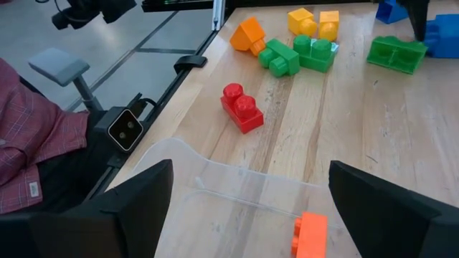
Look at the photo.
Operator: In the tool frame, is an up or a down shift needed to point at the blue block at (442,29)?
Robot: up
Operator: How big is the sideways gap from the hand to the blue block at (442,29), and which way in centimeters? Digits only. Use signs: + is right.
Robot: 27.3
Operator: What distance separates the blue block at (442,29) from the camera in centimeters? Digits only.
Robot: 30.8
